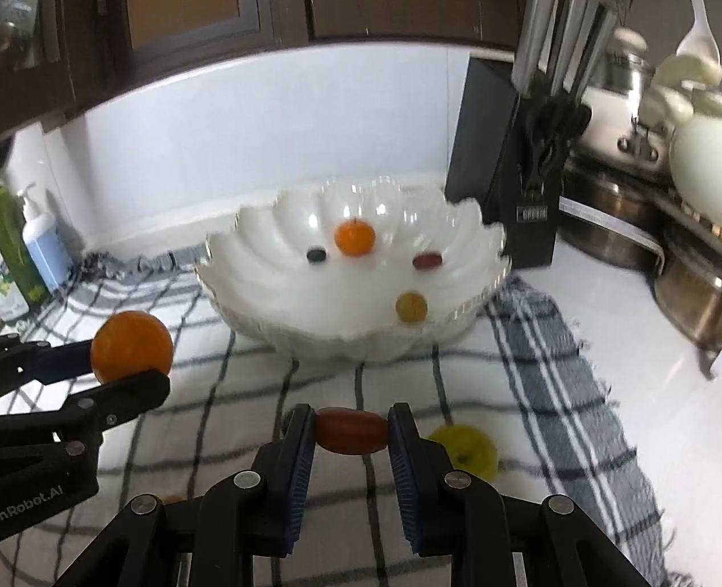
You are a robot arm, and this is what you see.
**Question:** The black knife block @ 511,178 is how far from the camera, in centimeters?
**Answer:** Somewhere near 31.8cm.

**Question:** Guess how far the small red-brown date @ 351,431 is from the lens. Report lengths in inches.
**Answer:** It's roughly 4.5in from the lens.

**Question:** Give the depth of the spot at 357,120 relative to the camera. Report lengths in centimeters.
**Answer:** Approximately 42.7cm.

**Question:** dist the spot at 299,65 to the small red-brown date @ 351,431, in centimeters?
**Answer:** Approximately 42.7cm.

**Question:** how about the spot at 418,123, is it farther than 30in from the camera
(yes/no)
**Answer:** No.

